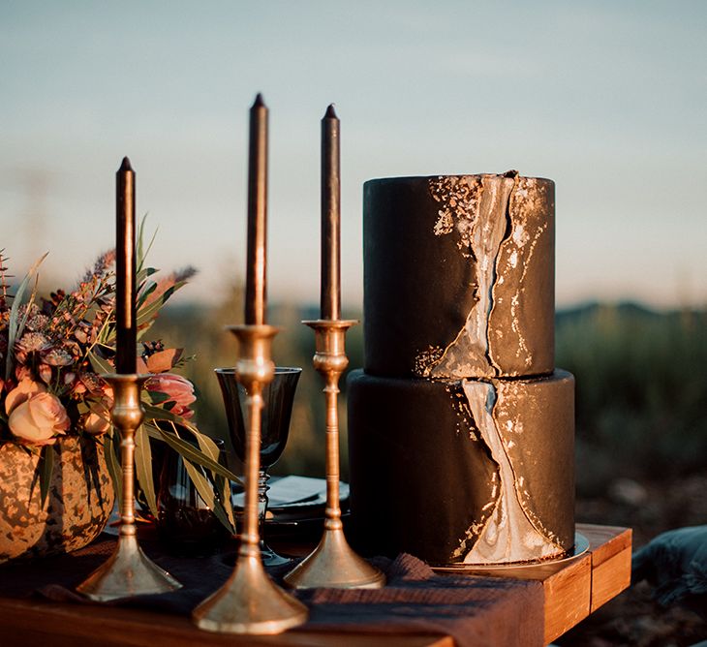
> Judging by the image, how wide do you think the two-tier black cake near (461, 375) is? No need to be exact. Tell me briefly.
Looks like 19 cm.
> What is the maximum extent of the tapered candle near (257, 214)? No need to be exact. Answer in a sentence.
I'd say 17 cm.
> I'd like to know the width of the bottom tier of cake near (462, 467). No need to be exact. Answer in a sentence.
It measures about 20 cm.
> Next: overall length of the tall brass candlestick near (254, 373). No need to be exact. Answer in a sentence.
I'd say 39 cm.
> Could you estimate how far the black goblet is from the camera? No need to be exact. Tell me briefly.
Roughly 123 cm.
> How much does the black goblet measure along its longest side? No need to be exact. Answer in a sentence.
My estimate is 17 cm.
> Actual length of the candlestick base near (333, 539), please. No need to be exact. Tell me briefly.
Around 22 cm, longest side.
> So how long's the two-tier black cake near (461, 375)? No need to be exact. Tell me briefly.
Best guess, 34 cm.
